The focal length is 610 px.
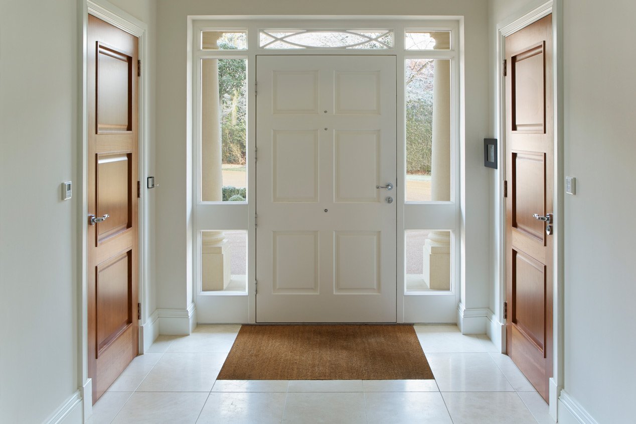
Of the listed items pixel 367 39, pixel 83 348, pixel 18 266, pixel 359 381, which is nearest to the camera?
pixel 18 266

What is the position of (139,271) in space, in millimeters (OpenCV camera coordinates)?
(-1234, 407, 4188)

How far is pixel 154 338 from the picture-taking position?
448 cm

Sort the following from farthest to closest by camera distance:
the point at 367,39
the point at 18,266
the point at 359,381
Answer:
the point at 367,39, the point at 359,381, the point at 18,266

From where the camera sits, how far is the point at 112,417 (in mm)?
3215

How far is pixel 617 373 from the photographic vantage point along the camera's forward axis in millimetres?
2549

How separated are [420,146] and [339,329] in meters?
1.56

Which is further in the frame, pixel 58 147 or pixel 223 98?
pixel 223 98

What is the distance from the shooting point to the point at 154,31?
4.45 metres

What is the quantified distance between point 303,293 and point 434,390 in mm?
1530

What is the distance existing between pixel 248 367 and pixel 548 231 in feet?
6.67

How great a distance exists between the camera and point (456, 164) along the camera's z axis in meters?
4.71

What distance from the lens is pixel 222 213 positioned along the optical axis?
4762mm

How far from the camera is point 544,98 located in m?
3.42

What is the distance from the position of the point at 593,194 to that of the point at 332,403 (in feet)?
5.78

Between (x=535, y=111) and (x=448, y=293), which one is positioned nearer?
(x=535, y=111)

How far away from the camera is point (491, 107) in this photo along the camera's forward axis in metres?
4.45

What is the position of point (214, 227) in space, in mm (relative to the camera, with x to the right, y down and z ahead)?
(-815, 124, 4773)

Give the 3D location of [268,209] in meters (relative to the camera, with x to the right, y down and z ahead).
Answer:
(-0.39, -0.02, 4.77)

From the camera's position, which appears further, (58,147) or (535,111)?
(535,111)

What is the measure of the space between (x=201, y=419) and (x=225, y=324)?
1644 millimetres

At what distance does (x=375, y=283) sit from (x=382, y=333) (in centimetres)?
41

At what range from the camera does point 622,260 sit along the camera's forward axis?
251 cm
